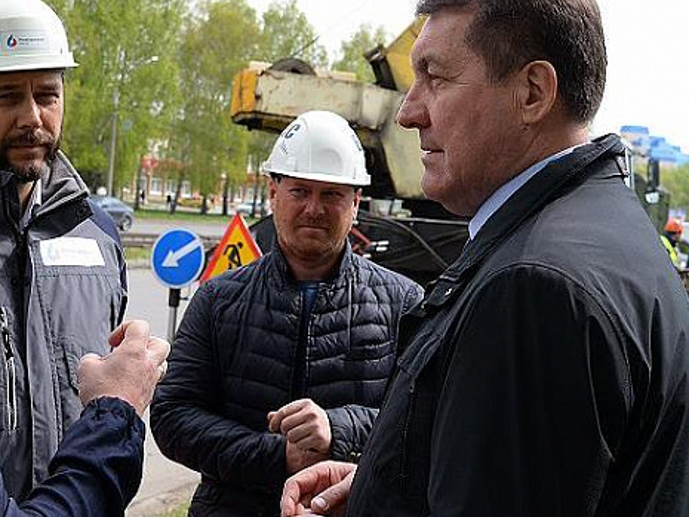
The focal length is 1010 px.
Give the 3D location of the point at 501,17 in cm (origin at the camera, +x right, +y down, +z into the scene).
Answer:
(25, -39, 168)

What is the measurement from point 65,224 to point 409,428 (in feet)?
4.35

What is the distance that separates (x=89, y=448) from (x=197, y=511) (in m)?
1.34

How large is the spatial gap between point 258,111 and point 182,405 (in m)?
8.97

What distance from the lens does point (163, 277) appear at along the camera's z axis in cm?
738

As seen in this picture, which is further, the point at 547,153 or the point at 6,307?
the point at 6,307

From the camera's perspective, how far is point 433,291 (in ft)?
5.54

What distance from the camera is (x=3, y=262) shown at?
236cm

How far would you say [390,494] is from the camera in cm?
162

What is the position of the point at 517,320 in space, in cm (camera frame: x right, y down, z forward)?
(24, 9, 141)

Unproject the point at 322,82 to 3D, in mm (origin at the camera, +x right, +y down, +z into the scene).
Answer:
(-275, -2127, 12249)

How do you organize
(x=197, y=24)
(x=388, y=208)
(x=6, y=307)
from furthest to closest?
(x=197, y=24) > (x=388, y=208) > (x=6, y=307)

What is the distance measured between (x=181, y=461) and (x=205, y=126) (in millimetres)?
50174

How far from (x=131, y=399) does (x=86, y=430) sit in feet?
0.48

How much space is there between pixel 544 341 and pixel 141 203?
217 feet

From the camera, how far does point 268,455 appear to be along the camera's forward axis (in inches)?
110

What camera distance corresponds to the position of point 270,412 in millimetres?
2928

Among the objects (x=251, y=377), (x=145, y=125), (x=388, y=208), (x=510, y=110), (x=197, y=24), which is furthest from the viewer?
(x=197, y=24)

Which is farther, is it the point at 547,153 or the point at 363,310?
the point at 363,310

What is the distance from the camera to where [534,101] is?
1.70 m

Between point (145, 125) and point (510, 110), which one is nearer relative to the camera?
point (510, 110)

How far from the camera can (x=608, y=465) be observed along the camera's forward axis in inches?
56.7

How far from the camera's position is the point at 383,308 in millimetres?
3114
